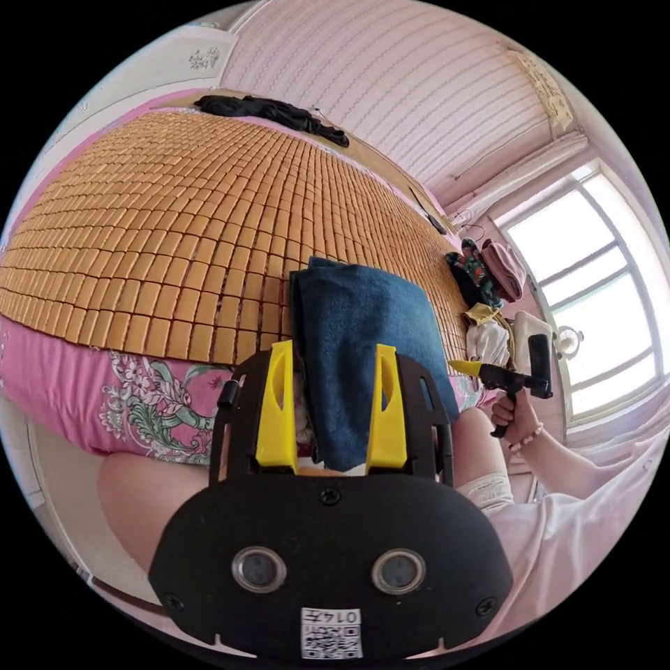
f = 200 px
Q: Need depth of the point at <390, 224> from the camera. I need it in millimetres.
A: ~525 mm
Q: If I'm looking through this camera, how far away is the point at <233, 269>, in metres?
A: ~0.208 m
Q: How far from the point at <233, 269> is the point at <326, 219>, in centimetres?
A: ~23.9 cm
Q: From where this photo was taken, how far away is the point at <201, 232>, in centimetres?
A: ~19.2 cm
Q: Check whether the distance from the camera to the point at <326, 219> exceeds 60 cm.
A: No
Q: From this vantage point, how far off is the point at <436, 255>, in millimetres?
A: ~678 mm
